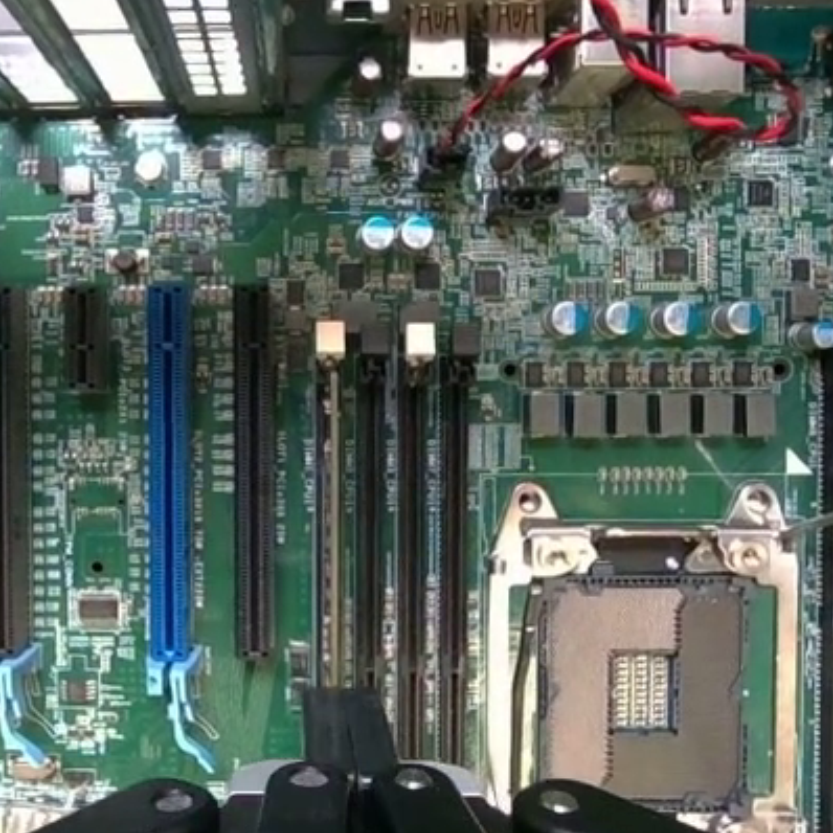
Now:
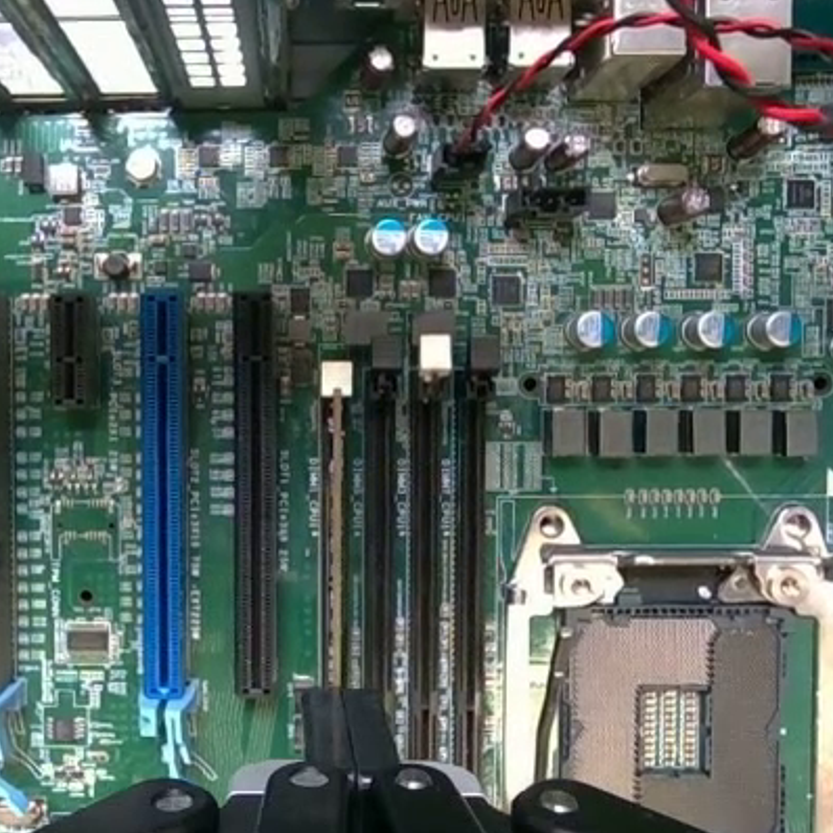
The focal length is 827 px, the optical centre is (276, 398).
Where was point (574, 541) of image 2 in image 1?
[551, 515]
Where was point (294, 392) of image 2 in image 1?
[290, 377]
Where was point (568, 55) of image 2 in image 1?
[541, 65]
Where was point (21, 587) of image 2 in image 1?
[37, 558]
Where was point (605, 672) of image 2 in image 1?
[580, 638]
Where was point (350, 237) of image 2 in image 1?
[342, 233]
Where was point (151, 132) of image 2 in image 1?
[158, 137]
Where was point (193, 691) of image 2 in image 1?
[197, 655]
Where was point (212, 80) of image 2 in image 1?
[214, 89]
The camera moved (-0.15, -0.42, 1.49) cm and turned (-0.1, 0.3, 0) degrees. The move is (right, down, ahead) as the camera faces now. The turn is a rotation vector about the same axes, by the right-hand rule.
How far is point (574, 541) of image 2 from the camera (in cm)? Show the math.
Same point in image 1: (551, 515)
Lens distortion: small
Corrected for the turn = (551, 515) rotated by (0.1, -0.3, 0) degrees = (546, 513)
Shift in x = 546 - 574 = -28 px
Pixels from centre = 546 - 276 = 270 px
Depth = (focal length · move right - pixels from centre · move ahead) / shift = (827 · (-0.15) - 270 · 1.49) / (-28) = (-124.05 - 402.3) / (-28) = -526.35 / (-28) = 18.8 cm
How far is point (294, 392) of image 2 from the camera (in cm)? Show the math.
Same point in image 1: (290, 377)
Lens distortion: small
Corrected for the turn = (290, 377) rotated by (0.1, -0.3, 0) degrees = (286, 376)
Shift in y = 376 - 392 = -16 px
Pixels from centre = 376 - 398 = -22 px
Depth = (focal length · move down - pixels from centre · move ahead) / shift = (827 · (-0.42) - (-22) · 1.49) / (-16) = (-347.34 - (-32.78)) / (-16) = -314.56 / (-16) = 19.7 cm
